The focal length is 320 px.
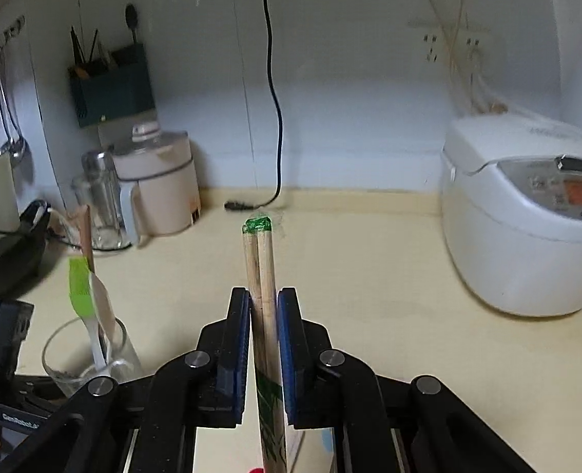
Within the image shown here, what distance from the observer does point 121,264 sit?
20.36 inches

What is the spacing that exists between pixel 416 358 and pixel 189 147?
1.816 ft

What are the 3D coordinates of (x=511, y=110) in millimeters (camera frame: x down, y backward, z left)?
(-228, -458, -429)

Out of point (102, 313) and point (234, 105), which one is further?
point (234, 105)

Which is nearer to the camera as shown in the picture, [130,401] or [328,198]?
[130,401]

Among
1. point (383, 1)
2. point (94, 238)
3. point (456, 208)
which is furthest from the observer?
point (94, 238)

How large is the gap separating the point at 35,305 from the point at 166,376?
528mm

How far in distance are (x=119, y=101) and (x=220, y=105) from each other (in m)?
0.232

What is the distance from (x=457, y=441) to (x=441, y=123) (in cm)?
58.6

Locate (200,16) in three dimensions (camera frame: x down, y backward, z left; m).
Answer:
(-0.453, -0.515, 0.176)

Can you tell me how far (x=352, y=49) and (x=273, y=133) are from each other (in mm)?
232

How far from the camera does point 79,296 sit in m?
0.211

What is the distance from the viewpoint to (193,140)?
65.9cm

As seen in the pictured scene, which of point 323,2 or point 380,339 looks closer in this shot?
point 380,339

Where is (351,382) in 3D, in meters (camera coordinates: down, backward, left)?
(0.036, -0.071, -0.015)

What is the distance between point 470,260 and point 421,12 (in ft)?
1.416

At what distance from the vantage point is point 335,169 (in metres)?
0.619

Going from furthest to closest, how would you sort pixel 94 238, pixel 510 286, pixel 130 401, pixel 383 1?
pixel 94 238
pixel 383 1
pixel 510 286
pixel 130 401

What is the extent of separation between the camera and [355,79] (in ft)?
1.713

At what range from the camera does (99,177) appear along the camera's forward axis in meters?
0.569

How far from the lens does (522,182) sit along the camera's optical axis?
25.1 cm

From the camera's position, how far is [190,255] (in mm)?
535

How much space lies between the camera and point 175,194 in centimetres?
57.9
